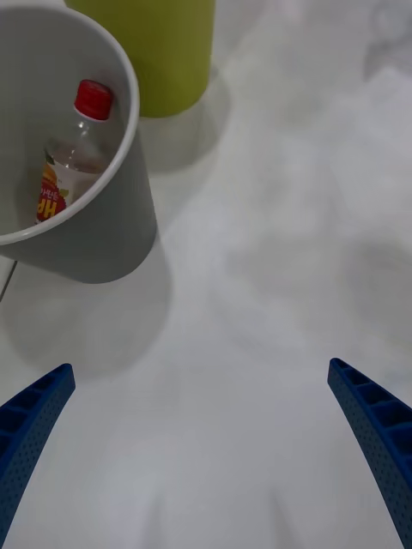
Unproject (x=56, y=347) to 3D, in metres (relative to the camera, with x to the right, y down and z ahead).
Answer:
(-0.188, 0.091, 0.425)

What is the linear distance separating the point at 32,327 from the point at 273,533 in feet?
1.231

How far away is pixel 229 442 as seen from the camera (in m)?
0.390

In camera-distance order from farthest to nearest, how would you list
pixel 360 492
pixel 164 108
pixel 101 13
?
pixel 164 108
pixel 360 492
pixel 101 13

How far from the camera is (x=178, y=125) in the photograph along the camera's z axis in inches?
19.50

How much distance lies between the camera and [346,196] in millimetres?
459

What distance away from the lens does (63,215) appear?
21.6 centimetres

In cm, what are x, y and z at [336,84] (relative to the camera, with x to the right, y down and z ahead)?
(19.9, -28.9, 50.3)

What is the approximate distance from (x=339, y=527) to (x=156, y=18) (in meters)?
0.582

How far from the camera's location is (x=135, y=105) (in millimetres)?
238

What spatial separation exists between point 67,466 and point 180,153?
430mm

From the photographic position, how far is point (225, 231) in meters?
0.453

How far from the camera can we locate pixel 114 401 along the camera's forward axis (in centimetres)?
40.7

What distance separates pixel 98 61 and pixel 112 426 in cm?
37.9

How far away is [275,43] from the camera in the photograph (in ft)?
1.723

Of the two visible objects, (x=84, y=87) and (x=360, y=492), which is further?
(x=360, y=492)

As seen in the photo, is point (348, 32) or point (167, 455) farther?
point (348, 32)
